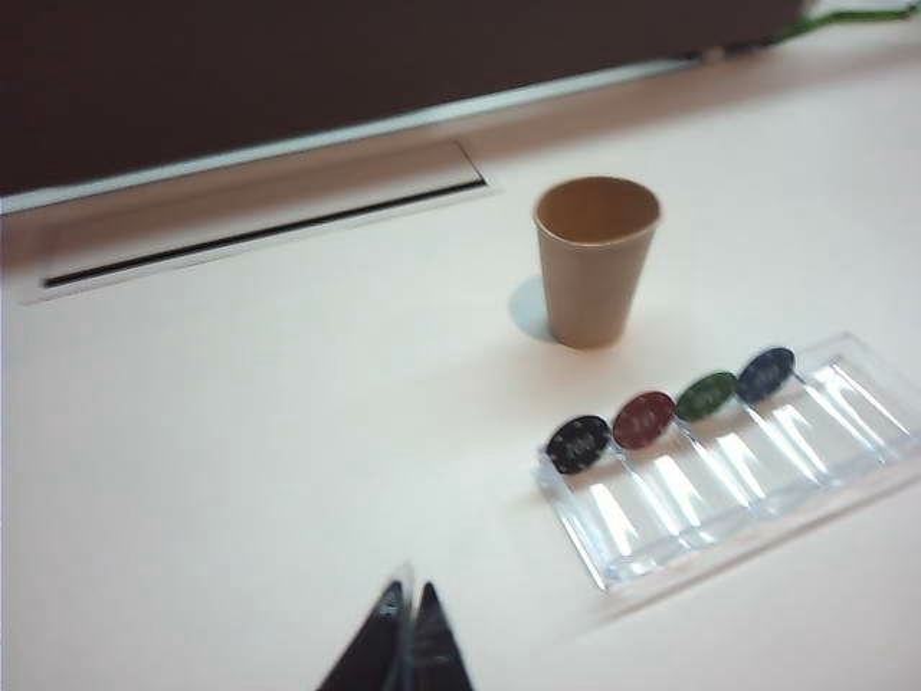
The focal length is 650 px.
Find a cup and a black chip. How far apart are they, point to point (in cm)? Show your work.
Cup: at (593, 259), depth ~ 36.6 cm
Black chip: at (579, 445), depth ~ 34.6 cm
Offset in the image plane ~ 10.2 cm
Depth offset = 36.6 - 34.6 = 2.0 cm
Total distance = sqrt(offset in the image plane**2 + depth offset**2) = sqrt(10.2**2 + 2.0**2) = 10.4 cm
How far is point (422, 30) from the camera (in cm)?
59.3
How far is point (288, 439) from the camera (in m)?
0.389
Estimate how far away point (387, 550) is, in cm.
33.4
